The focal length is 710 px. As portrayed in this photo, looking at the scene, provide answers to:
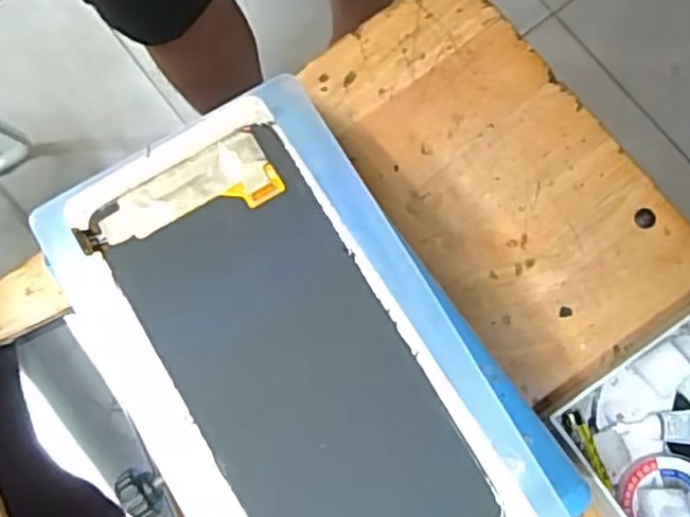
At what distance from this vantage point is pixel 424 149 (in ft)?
1.308

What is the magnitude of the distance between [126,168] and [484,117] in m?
0.216

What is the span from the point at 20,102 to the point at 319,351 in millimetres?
1121

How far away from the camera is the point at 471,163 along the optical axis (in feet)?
1.295

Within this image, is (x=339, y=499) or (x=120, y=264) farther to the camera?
(x=120, y=264)

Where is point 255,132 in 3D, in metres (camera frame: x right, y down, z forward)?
(-0.031, -0.044, 0.257)

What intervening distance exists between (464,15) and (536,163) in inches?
3.85

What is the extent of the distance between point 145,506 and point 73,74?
1110 millimetres

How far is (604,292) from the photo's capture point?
1.230 feet

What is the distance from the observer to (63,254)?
0.259m

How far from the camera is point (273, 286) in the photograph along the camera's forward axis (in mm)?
245

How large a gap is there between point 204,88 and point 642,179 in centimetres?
60.9

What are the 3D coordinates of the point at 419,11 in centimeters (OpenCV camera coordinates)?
(4.3, -14.3, 41.9)

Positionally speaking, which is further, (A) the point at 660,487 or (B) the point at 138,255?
(A) the point at 660,487

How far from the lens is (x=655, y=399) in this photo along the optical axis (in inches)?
13.89

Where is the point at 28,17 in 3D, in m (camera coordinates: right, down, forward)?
(-0.525, -0.400, 1.246)

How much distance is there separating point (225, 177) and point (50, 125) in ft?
3.419

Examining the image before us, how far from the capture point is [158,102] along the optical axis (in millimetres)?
1194

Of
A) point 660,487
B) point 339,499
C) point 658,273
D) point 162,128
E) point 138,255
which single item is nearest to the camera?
point 339,499

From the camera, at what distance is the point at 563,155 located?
39.2cm

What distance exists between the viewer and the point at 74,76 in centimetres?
121.3

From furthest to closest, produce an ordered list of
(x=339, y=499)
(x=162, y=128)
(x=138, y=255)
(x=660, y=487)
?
(x=162, y=128)
(x=660, y=487)
(x=138, y=255)
(x=339, y=499)

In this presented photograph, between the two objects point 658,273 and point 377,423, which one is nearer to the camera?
point 377,423
